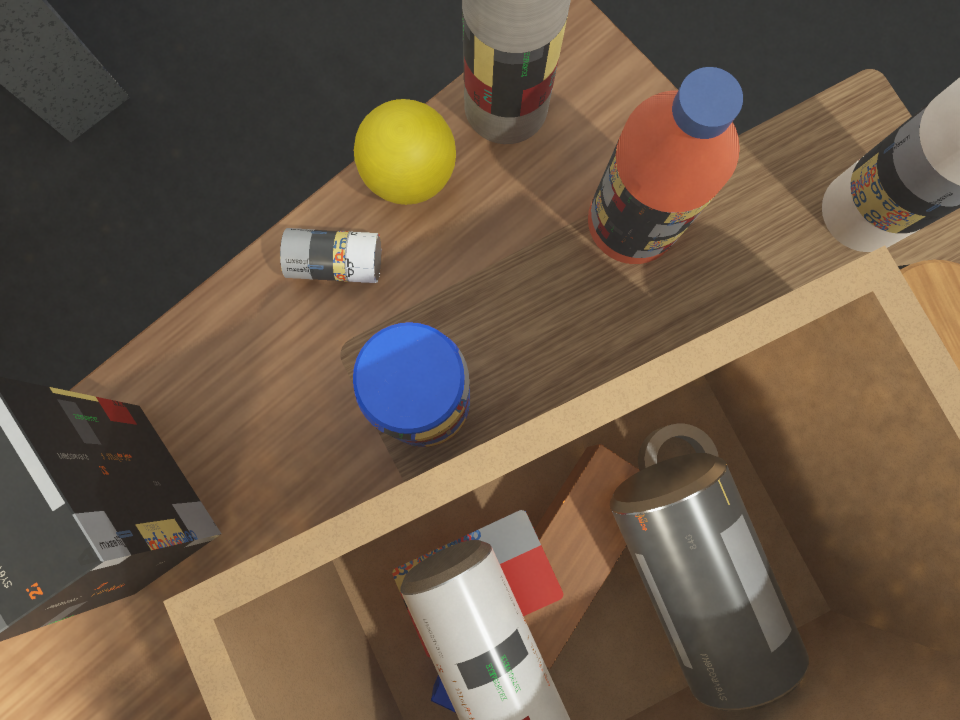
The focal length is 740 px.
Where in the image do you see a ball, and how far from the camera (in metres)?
(404, 151), 0.457 metres

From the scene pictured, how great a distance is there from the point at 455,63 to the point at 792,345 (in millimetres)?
1358

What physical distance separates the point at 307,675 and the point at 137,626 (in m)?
0.20

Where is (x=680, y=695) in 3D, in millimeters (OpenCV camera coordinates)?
(124, 208, 460)

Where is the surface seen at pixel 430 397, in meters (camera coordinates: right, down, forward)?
(-0.025, 0.019, 0.369)

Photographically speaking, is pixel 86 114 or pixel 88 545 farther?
pixel 86 114

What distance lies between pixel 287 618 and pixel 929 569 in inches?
11.57

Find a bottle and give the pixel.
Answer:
(667, 166)

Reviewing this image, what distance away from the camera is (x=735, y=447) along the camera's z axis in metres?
0.49

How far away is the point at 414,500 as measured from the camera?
10.66 inches

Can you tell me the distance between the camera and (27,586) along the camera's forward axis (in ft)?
1.07

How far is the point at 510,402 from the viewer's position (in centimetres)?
49.7

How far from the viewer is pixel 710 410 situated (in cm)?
49.5

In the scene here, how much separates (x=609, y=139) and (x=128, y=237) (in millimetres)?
1257

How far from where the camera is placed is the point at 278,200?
1.51m

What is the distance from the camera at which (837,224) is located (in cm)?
50.6

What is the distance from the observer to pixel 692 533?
370 millimetres

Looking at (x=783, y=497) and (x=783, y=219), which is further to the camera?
(x=783, y=219)

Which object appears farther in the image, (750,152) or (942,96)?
(750,152)
